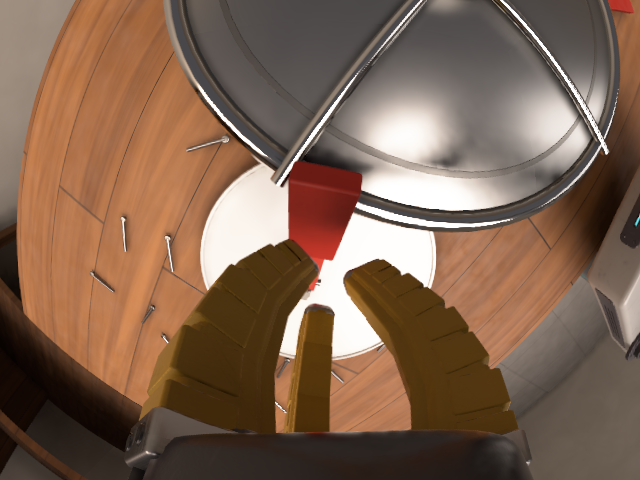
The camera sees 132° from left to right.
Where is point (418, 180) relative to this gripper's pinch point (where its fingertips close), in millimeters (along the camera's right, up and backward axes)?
(58, 61, -30)

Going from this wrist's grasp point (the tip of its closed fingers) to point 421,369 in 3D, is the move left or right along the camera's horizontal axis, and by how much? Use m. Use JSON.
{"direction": "right", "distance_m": 0.025}

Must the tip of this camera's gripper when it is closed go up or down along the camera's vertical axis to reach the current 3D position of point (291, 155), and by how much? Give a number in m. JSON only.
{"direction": "up", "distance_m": 0.071}

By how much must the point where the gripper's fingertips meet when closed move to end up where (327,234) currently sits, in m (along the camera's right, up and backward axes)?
(0.001, 0.028, -0.031)

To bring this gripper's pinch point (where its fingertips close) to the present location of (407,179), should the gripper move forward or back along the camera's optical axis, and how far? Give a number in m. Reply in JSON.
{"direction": "forward", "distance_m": 0.030}

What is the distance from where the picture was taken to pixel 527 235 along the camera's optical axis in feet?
1.105

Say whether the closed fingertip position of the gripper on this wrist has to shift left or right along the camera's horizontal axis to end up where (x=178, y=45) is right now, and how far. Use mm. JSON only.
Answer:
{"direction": "left", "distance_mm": 88}

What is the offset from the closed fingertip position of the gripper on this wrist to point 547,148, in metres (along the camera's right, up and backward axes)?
(0.166, 0.092, -0.017)

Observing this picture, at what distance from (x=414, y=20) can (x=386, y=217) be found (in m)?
0.127

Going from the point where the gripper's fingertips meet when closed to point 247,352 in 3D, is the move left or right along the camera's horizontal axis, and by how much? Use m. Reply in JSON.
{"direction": "left", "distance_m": 0.019}

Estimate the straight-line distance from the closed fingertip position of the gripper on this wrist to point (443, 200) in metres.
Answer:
0.098

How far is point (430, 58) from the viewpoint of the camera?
0.439 ft

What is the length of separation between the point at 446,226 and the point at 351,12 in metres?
0.146

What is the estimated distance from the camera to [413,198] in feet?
0.550

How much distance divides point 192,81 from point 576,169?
28.1 cm

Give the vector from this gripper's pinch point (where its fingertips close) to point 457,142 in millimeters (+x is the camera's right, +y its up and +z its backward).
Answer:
(83, 86, -20)

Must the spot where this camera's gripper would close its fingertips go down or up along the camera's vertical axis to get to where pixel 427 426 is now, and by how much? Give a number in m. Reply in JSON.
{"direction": "down", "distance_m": 0.019}

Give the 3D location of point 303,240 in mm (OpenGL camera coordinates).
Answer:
(-11, 0, -179)

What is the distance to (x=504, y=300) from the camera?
0.382m

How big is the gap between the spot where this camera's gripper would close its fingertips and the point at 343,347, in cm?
29.5
